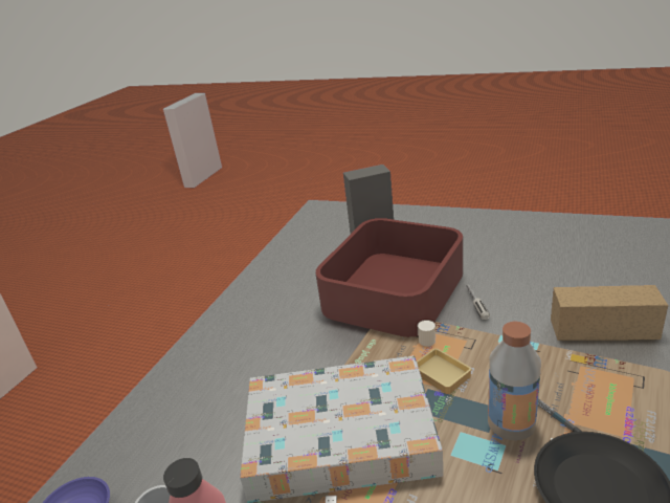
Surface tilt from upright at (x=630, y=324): 0 deg
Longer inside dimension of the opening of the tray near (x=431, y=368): 6.2 cm
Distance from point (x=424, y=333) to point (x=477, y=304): 12.2 cm
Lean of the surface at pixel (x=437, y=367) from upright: 90 deg
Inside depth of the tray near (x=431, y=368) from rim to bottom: 1.1 cm
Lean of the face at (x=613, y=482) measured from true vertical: 90 deg
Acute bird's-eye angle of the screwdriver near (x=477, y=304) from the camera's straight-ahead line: 2 deg
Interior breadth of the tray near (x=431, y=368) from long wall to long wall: 4.7 cm
